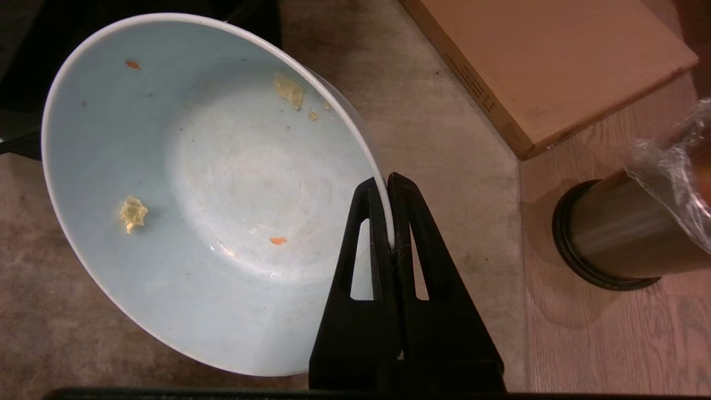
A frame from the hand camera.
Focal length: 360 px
Query: Could you estimate how far the spot at (569, 79) is from the camera? (in mm) Roughly is fine. Leave out the unit.
Result: 747
Query: Could you estimate how far the spot at (693, 354) is from the camera? (in mm) Roughly is fine. Leave out the unit.
Result: 661
Query: Could you estimate how far the spot at (138, 348) is from the camera? (in mm) Roughly is fine. Leave out the unit.
Result: 665
Query: Could you estimate how far the spot at (576, 23) is from the camera? (in mm) Roughly is fine. Leave out the unit.
Result: 787
Query: Could you estimate how far the spot at (616, 29) is from the camera? (in mm) Roughly is fine. Leave out the unit.
Result: 786
Query: Could you estimate how far the spot at (184, 375) is from the camera? (in mm) Roughly is fine. Leave out the unit.
Result: 646
